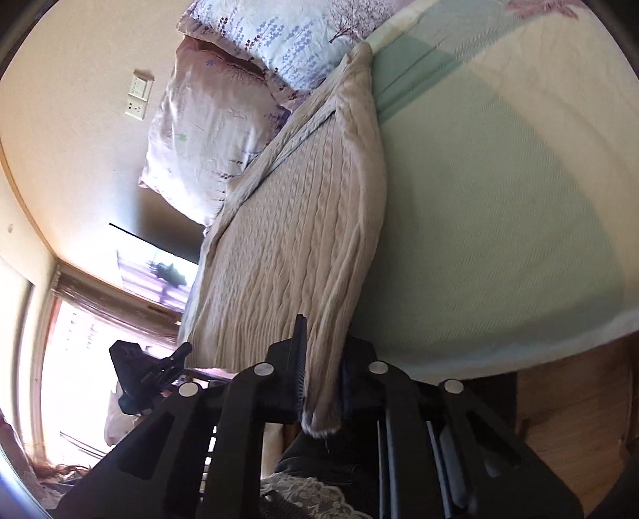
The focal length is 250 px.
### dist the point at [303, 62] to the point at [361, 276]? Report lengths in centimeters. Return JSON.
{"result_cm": 46}

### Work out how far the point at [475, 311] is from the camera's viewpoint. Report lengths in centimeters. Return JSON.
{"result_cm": 8}

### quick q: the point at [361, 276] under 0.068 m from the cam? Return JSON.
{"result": false}

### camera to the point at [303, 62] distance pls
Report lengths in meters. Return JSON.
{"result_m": 0.35}

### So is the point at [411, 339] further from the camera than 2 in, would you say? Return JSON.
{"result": true}

